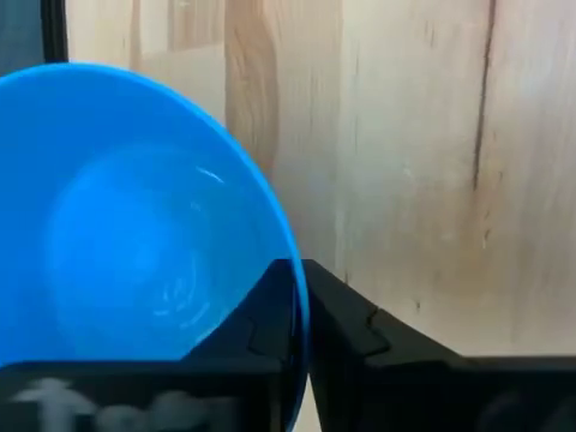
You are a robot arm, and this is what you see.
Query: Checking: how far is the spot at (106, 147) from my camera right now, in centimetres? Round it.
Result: 13 cm.
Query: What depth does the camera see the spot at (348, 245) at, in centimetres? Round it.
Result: Roughly 12 cm.
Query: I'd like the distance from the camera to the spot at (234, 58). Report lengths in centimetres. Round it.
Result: Looks like 13 cm.
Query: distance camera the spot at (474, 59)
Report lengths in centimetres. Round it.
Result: Roughly 10 cm.
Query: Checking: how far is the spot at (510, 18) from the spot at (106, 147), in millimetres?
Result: 119 mm or so.
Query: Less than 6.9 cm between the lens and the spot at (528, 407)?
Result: yes
